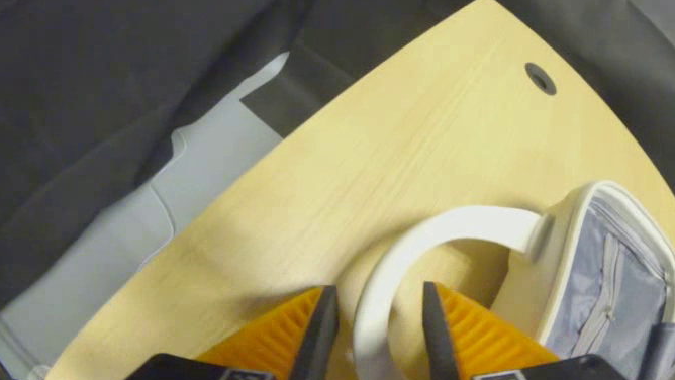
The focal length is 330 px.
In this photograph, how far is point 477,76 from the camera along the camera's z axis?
29.1 cm

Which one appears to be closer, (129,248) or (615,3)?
(615,3)

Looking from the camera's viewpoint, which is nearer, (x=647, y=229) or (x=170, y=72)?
(x=647, y=229)

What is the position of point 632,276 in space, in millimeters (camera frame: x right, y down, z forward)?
(249, 100, 181)

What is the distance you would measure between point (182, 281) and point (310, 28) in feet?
3.09

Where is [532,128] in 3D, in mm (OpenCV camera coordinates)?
(205, -70, 287)

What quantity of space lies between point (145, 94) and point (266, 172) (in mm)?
547

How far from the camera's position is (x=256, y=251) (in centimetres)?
16.3

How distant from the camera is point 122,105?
0.51m

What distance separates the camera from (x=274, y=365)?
0.09 metres

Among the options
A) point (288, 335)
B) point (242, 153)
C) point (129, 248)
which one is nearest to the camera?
point (288, 335)

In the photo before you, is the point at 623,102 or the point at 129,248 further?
the point at 129,248

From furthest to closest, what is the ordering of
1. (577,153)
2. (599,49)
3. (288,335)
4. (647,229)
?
(599,49) > (577,153) > (647,229) > (288,335)

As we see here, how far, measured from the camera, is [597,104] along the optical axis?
398mm

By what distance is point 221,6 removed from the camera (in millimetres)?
512

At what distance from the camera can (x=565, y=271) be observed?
0.13 meters

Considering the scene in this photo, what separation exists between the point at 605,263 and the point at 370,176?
7.88 inches

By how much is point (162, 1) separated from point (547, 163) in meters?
0.61

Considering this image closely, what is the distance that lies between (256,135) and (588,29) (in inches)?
36.74

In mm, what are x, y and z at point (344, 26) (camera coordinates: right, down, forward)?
(5, -524, 804)

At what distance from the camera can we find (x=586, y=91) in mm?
399

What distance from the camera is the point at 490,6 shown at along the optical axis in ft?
1.31

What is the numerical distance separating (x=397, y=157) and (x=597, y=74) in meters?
0.65
